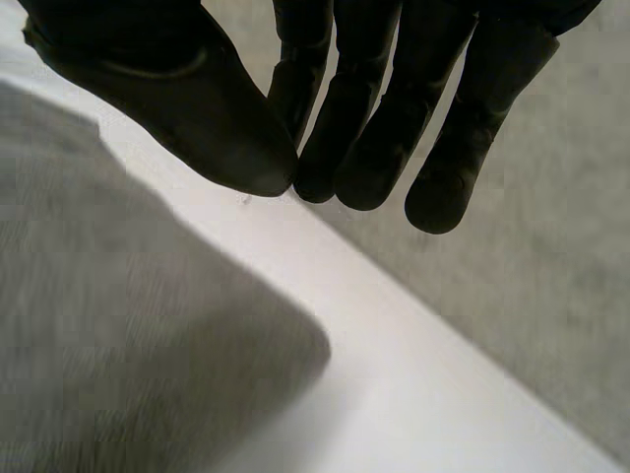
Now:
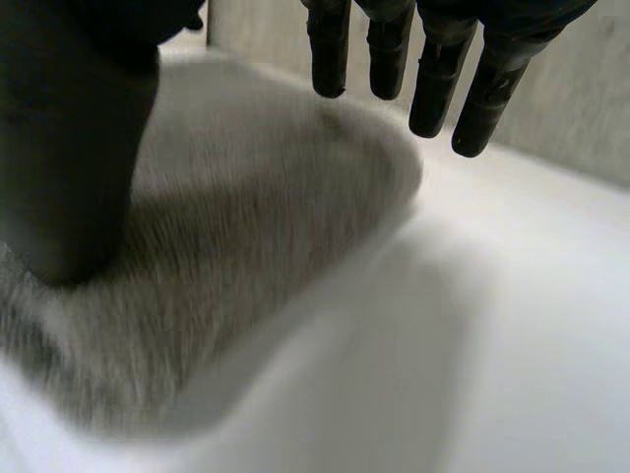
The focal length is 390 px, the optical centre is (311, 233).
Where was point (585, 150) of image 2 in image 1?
[364, 230]
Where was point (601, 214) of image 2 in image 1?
[347, 279]
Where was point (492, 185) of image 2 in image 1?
[274, 235]
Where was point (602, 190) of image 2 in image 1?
[362, 263]
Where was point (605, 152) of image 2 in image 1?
[375, 236]
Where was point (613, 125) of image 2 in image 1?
[383, 218]
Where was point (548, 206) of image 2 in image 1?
[310, 263]
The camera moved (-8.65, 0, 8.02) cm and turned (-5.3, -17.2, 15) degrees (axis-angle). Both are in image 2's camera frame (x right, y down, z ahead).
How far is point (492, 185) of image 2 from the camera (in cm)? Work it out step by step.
Match in image 1: (274, 235)
Lens distortion: small
Without the rotation = (274, 235) rotated by (5.3, 17.2, -15) degrees = (388, 193)
Shift in x = 388 - 492 = -104 px
Pixels from centre = 388 - 311 = 77 px
Depth = (focal length * move right - pixels from centre * move ahead) / shift = (390 * (-8.65) - 77 * 8.02) / (-104) = (-3373.5 - 617.54) / (-104) = -3991.04 / (-104) = 38.4 cm
